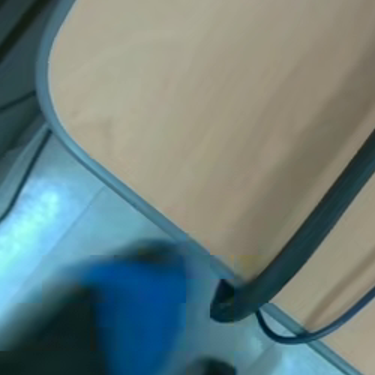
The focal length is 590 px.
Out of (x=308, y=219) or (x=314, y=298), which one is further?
(x=314, y=298)

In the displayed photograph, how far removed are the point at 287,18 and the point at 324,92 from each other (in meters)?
0.04

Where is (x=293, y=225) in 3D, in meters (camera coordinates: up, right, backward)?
(-0.023, 0.065, -0.357)

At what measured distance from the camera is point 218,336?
1162 mm

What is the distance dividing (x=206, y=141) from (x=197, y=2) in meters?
0.08

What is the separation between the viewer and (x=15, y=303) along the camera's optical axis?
1.22m

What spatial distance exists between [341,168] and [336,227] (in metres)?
0.04

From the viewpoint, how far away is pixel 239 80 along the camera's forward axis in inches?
13.39

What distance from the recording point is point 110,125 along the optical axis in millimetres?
349

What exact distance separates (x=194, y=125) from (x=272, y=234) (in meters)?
0.08

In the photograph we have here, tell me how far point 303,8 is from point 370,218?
129mm

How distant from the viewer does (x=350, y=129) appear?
1.121 ft

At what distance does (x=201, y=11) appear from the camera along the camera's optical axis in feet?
1.09

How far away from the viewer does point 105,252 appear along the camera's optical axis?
3.891ft

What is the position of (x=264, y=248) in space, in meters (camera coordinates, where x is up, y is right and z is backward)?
(-0.037, 0.048, -0.361)

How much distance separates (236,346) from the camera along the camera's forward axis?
45.89 inches

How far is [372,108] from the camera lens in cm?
33.8

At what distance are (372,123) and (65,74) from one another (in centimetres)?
17.5

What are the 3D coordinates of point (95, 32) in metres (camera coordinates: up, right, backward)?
(0.083, -0.048, -0.339)
